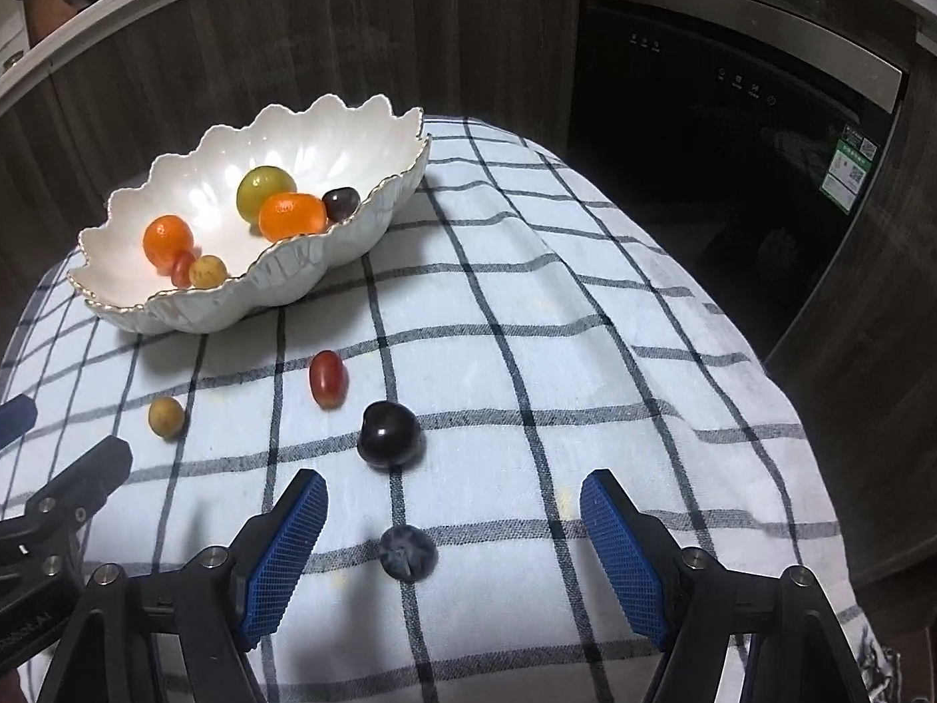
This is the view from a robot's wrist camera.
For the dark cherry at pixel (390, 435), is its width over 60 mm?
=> No
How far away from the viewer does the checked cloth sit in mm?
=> 204
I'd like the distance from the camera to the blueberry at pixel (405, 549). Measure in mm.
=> 137
